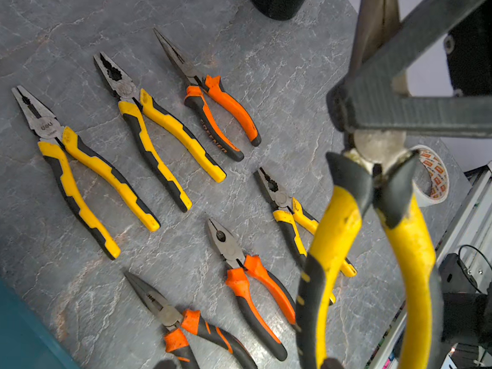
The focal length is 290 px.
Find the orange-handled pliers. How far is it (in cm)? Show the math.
Pixel: (209, 84)
Endpoints: (185, 104), (220, 76)
Apparent span = √((220 - 185)² + (104 - 76)²) = 45 px
True span ≈ 5.2 cm
Distance from the camera = focal length · true span / apparent span = 290 · 5.2 / 45 = 33.5 cm
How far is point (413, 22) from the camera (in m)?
0.081
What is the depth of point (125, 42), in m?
0.328
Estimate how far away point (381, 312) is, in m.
0.383
